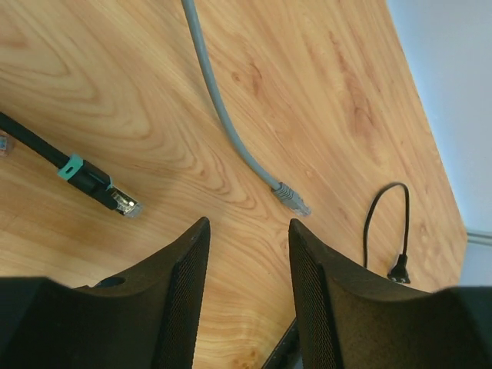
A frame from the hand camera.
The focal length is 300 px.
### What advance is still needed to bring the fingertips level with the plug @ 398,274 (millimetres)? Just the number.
101

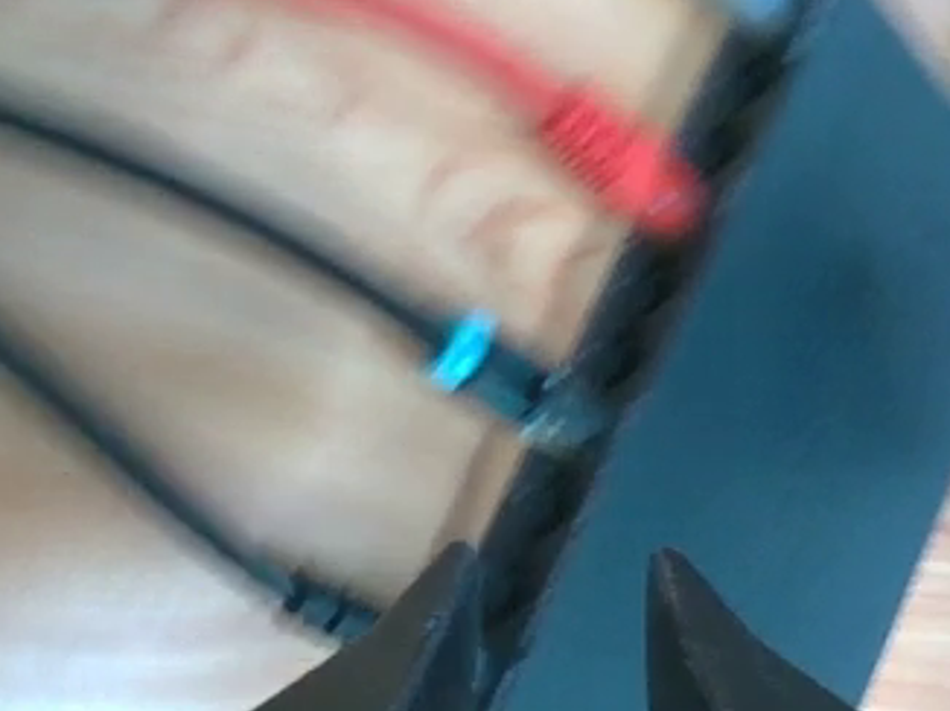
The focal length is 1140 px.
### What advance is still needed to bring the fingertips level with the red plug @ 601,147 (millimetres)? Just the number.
78

